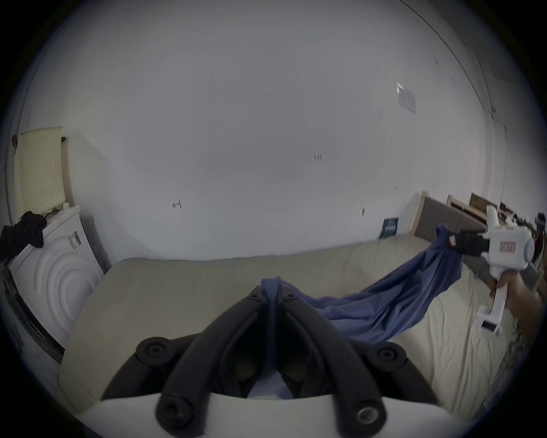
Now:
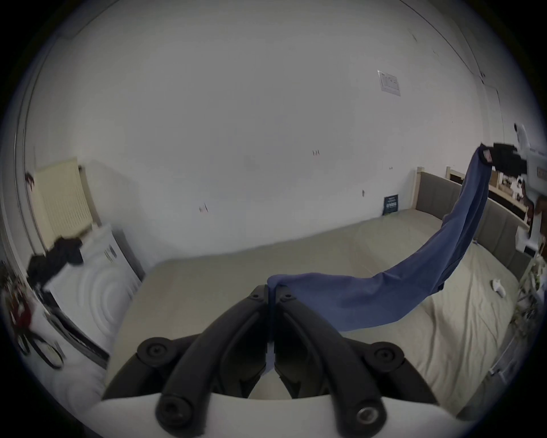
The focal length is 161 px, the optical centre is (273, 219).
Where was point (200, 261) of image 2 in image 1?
[166, 266]
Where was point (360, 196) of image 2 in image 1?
[359, 216]
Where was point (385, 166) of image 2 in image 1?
[390, 185]
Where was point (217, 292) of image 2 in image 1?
[177, 308]
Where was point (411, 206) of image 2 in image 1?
[410, 232]
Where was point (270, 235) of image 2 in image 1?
[250, 247]
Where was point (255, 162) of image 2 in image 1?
[243, 159]
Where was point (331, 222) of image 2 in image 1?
[322, 240]
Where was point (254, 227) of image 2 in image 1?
[233, 235]
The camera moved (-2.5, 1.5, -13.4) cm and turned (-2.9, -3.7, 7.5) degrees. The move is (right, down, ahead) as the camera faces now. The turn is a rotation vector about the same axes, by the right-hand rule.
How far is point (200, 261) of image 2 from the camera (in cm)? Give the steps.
Match in image 1: (166, 266)
Lens distortion: too large to triangulate
Depth ≈ 80.0 cm
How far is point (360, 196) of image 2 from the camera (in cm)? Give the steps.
Match in image 1: (359, 216)
Lens distortion: too large to triangulate
Depth ≈ 94.9 cm
